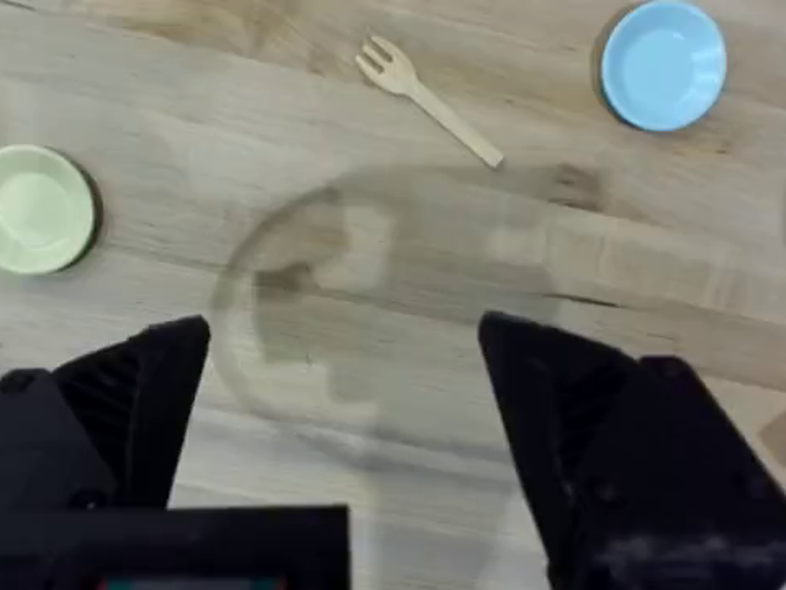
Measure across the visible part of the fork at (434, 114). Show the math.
Physical span ≈ 10.5 cm
Endpoints: (363, 43), (480, 160)
Span in the image = √((480 − 363)² + (160 − 43)²) = 165 px
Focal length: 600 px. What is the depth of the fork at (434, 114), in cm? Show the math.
Depth = focal length × physical span / span in the image = 600 × 10.5 / 165 = 38.2 cm
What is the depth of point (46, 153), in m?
0.367
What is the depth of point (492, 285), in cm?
40.0
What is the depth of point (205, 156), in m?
0.381
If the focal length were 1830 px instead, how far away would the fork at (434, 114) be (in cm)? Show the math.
Depth = focal length × physical span / span in the image = 1830 × 10.5 / 165 = 116.5 cm
